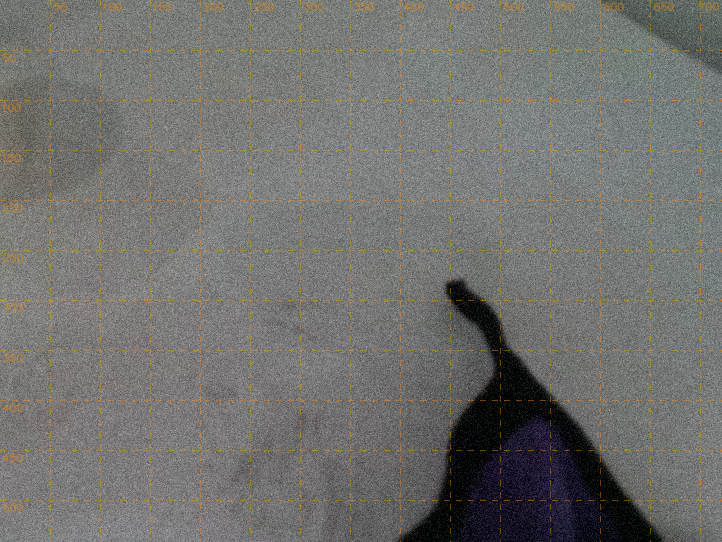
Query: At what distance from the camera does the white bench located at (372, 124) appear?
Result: ~11 inches
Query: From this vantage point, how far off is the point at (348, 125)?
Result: ~11 inches
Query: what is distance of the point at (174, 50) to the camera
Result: ~11 inches
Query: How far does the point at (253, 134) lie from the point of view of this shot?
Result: ~10 inches
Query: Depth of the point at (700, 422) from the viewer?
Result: ~8 inches
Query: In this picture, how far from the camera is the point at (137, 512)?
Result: ~7 inches
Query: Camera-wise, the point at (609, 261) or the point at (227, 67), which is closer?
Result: the point at (609, 261)
